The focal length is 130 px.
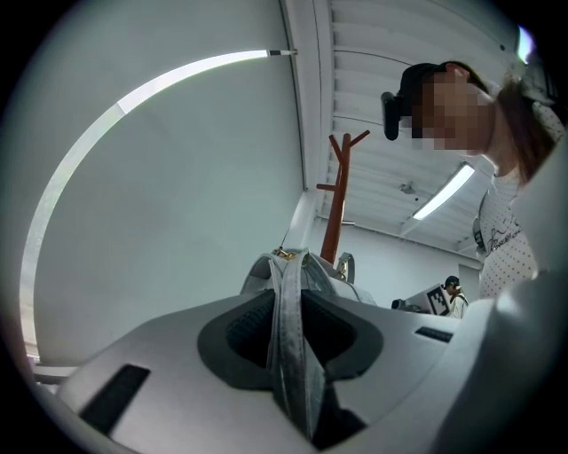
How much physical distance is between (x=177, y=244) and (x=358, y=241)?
303.7 centimetres

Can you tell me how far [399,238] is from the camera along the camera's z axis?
2583 mm

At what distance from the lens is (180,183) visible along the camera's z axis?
36.6cm

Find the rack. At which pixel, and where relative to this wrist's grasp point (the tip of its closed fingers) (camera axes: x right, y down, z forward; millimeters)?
(335, 208), offset (115, -95, 205)

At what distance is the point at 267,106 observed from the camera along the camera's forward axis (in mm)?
666

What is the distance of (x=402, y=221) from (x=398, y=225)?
21.6 cm

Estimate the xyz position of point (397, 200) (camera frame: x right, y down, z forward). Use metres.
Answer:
(1.996, -0.450, 1.973)

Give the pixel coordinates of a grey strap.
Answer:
[290, 347]

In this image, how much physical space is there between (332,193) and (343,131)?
1265mm

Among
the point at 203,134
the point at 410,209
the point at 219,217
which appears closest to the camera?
the point at 203,134

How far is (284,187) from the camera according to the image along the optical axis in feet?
4.311

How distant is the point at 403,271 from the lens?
7.447 ft

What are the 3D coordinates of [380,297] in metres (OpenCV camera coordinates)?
(1.888, 1.432, 2.159)

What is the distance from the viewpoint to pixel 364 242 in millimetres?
2666

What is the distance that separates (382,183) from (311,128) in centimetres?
145.3

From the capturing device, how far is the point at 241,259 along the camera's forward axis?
87.2 centimetres

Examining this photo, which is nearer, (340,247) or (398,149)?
(398,149)

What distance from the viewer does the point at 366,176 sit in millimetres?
1866

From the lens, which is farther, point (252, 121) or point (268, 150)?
point (268, 150)
